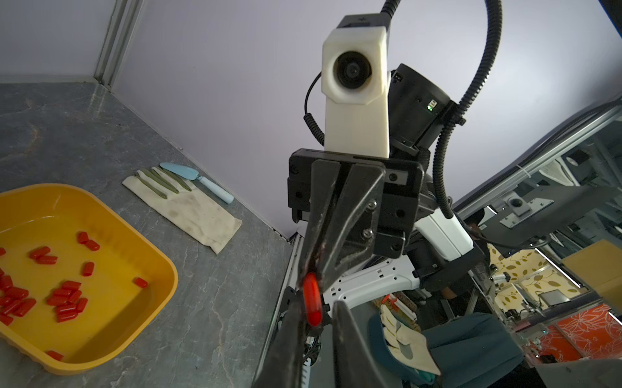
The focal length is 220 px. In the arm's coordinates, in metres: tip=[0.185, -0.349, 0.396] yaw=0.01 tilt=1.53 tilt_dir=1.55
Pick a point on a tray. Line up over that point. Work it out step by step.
Tray: at (111, 313)
Going straight down, the gripper lands: below the picture
Offset right in the picture ≈ -0.092 m
Offset up in the picture ≈ 0.145 m
Picture right, in the arm's axes = (cos(yaw), sin(yaw)) = (cos(0.01), sin(0.01)) = (1.000, 0.010)
Picture up, in the arm's axes = (-sin(yaw), cos(yaw)) = (-0.010, 1.000)
Move = offset right * picture right + offset up * picture up = -0.092 * (1.000, 0.010) + 0.145 * (-0.010, 1.000) = (-0.093, 0.144) m
Target = tip + move = (0.185, -0.349) + (-0.093, 0.144) = (0.092, -0.205) m
Distance to move = sqrt((-0.093)^2 + 0.144^2) = 0.171 m
Lined up already (within 0.02 m)? 0.171 >= 0.02, so no
